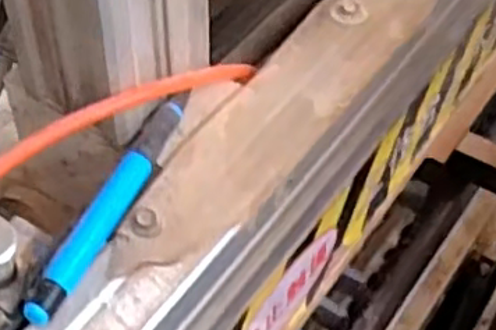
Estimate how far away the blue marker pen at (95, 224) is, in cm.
30.1
